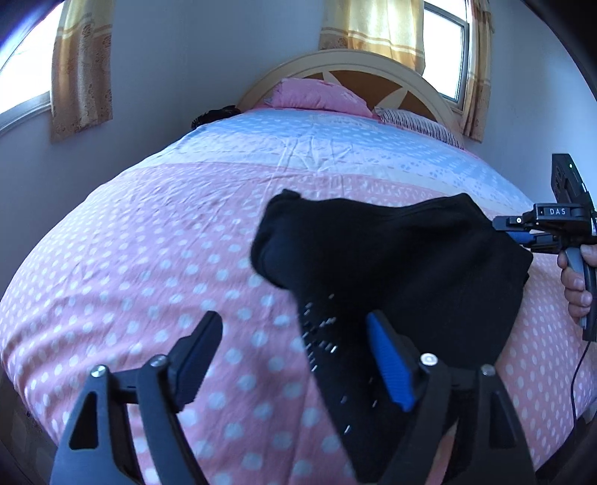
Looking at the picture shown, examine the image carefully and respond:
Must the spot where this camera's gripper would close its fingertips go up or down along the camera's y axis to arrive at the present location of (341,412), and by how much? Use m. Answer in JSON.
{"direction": "down", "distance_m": 0.036}

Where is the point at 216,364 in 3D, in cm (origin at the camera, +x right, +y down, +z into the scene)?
(-4.0, 5.8, 10.8)

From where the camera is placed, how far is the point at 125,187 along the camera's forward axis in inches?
10.43

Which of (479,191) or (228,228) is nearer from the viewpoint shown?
(228,228)

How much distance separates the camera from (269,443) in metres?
0.080

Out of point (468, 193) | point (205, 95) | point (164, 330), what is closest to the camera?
point (164, 330)

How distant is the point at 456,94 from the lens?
1.204 m

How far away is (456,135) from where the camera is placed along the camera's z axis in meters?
1.328

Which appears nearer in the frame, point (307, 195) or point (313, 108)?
point (307, 195)

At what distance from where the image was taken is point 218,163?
32.9 cm

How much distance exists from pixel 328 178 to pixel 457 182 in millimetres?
355

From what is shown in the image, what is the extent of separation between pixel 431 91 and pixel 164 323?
2.039 metres

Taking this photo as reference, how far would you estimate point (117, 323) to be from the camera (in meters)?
0.114

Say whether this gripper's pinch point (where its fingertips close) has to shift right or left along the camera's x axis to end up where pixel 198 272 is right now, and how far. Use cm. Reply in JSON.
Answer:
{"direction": "left", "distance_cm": 6.7}

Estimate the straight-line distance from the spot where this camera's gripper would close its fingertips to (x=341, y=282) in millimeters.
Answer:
35

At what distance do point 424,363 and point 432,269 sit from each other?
0.105 m

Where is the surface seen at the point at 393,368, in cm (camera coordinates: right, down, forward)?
(3.9, 4.3, 7.3)

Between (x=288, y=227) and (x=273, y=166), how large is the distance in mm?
202

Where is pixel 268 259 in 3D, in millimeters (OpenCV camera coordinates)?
(-16, 3, 153)

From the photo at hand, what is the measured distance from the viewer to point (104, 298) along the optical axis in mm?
125

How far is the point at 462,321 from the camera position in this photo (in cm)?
11.9

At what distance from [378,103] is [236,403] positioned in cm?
186.8

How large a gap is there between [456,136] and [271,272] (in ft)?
6.773

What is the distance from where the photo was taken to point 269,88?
1.394m

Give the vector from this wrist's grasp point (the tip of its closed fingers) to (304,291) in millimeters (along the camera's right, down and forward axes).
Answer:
(7, -15, -7)

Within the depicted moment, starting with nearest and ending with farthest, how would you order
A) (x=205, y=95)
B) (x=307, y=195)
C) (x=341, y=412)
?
(x=341, y=412), (x=307, y=195), (x=205, y=95)

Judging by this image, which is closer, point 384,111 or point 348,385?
point 348,385
